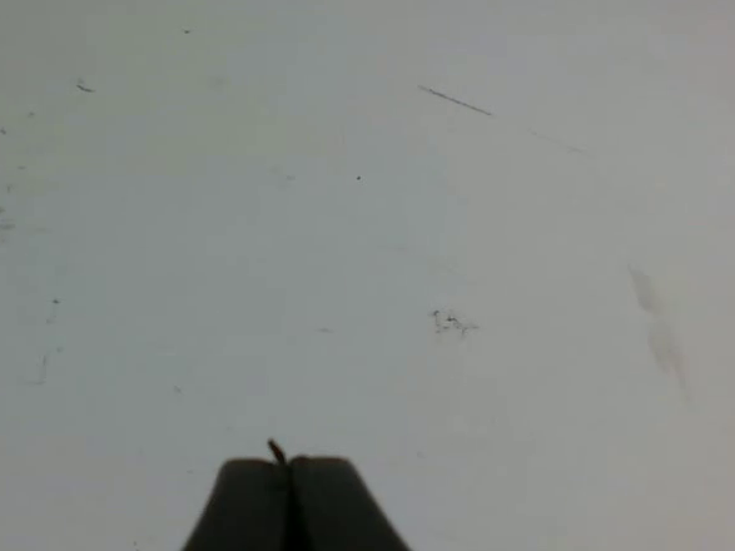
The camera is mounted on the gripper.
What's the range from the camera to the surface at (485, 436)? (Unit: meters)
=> 0.328 meters
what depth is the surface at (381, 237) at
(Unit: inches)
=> 15.9 inches
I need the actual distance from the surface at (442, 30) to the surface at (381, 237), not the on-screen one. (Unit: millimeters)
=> 175 millimeters
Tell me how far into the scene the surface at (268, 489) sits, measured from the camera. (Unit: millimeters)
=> 106 millimeters
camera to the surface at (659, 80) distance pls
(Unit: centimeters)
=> 50.7 centimeters
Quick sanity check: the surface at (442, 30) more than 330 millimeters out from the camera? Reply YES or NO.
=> YES
